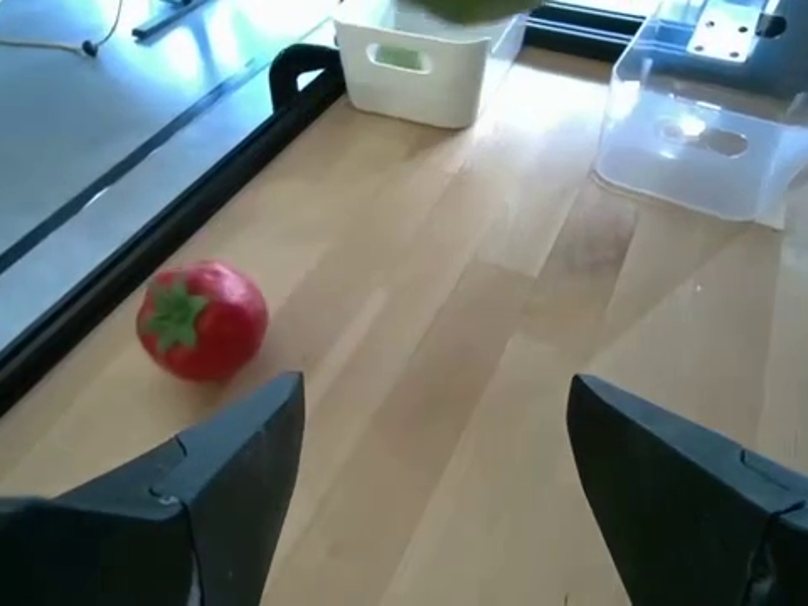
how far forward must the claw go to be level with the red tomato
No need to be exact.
175 mm
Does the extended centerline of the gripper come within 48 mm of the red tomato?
no
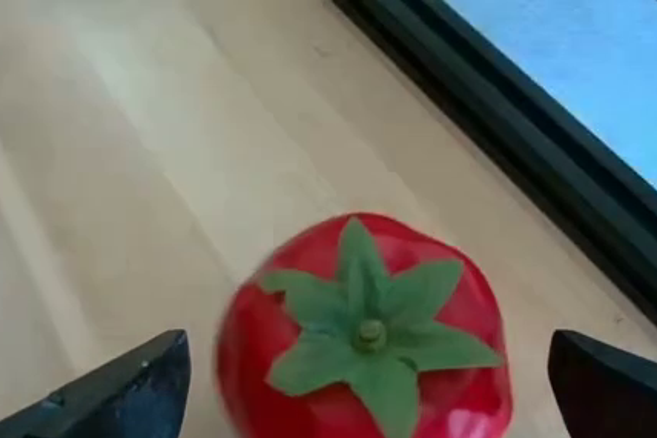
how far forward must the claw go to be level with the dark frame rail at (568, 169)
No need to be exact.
60 mm
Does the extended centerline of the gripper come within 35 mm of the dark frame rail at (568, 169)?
no
